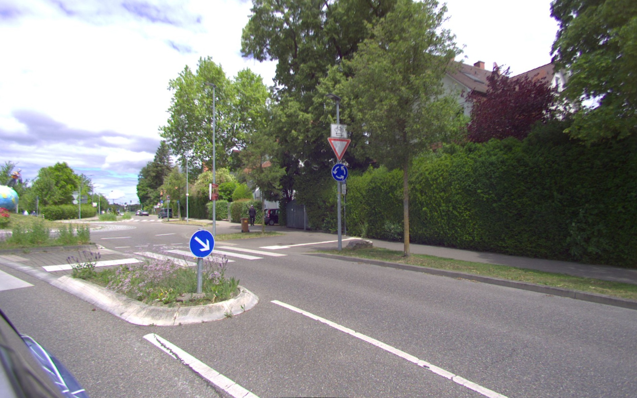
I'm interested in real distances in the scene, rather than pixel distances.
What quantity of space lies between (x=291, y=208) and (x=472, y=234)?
1465 cm

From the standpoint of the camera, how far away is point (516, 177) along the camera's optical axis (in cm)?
1044

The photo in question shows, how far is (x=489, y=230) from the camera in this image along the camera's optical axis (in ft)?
36.6

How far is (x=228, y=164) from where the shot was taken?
5368cm

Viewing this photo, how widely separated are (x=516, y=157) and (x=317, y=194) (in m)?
11.6

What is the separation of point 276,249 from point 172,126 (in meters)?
42.5

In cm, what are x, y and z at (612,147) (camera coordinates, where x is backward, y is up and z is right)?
(-888, 132, 802)

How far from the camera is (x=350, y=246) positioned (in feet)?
40.2

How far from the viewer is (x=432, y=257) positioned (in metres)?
10.3

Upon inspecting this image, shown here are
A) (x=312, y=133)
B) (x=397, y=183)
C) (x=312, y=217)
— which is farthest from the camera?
(x=312, y=217)

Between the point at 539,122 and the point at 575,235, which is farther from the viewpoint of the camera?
the point at 539,122

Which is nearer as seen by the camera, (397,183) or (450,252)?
(450,252)

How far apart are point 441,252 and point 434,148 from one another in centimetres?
381

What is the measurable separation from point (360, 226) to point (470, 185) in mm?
6498

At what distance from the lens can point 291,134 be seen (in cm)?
1941

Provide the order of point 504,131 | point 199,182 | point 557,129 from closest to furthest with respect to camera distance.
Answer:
point 557,129, point 504,131, point 199,182

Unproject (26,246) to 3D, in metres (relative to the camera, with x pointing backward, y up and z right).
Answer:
(-11.02, -1.58, -9.57)

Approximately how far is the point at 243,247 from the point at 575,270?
1039 centimetres

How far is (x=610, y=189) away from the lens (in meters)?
8.52

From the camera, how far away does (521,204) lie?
33.8 ft

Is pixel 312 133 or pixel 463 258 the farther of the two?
pixel 312 133

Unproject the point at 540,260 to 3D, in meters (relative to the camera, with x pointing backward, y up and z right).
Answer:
(-9.50, -1.74, 6.51)

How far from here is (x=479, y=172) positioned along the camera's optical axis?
37.6 ft
